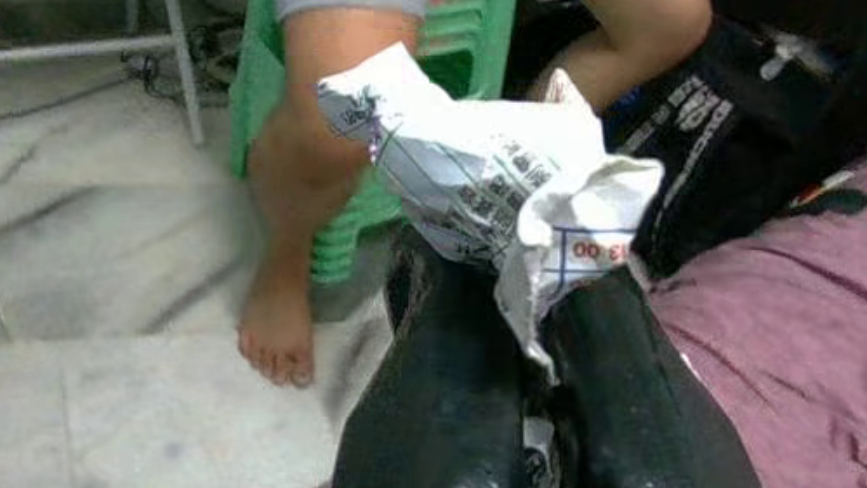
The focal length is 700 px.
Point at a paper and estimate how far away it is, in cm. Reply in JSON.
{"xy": [509, 186], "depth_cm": 6.9}
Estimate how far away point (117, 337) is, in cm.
92.9
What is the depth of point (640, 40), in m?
0.86
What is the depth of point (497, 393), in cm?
6.3
